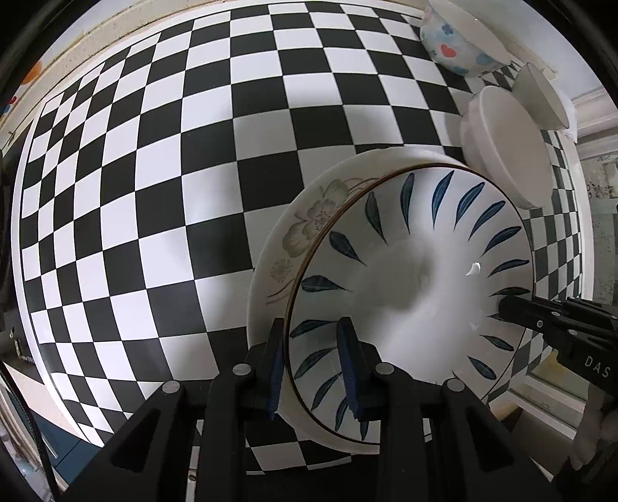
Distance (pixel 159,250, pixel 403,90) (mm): 269
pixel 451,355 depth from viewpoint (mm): 165
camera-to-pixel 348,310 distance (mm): 155
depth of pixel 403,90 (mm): 181
